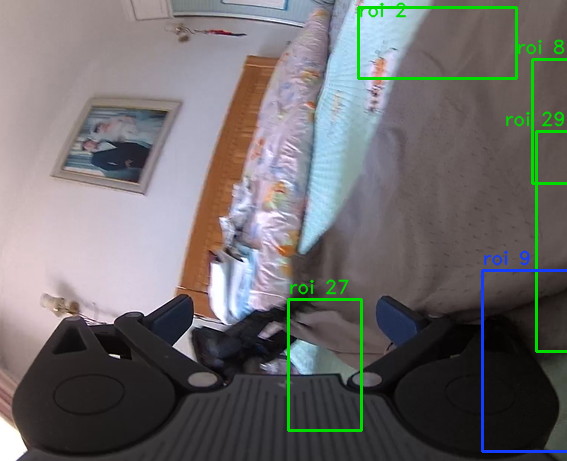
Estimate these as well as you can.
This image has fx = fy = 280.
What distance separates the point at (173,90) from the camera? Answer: about 1.83 m
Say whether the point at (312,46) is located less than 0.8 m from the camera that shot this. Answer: nope
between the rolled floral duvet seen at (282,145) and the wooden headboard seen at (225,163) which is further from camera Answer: the wooden headboard
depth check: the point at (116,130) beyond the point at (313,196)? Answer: yep
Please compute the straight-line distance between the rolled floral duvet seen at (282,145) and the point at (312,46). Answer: about 0.64 m
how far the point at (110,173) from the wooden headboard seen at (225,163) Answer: about 0.83 m
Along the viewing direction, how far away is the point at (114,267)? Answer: about 1.47 m
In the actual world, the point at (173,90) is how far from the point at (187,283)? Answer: about 1.45 m
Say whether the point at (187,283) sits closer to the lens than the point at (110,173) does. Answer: yep
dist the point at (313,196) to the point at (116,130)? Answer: about 1.72 m
